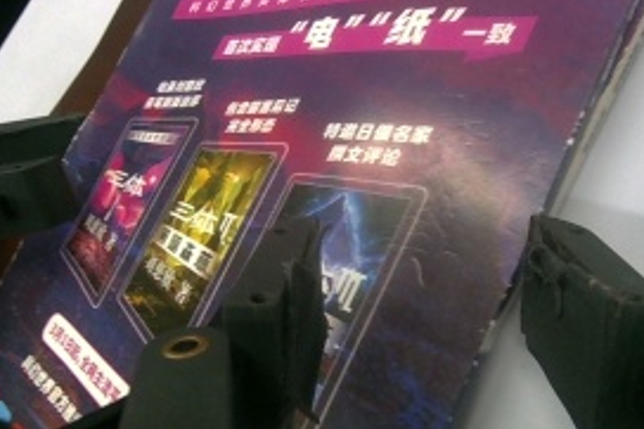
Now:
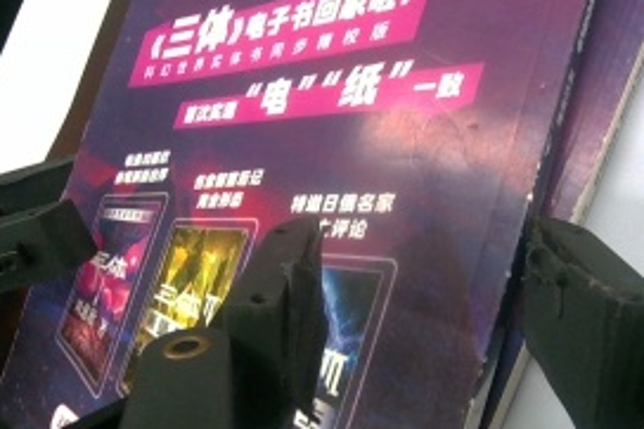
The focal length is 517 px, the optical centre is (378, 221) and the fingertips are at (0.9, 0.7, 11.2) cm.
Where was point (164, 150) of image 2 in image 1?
[199, 79]
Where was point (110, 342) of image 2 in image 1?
[117, 255]
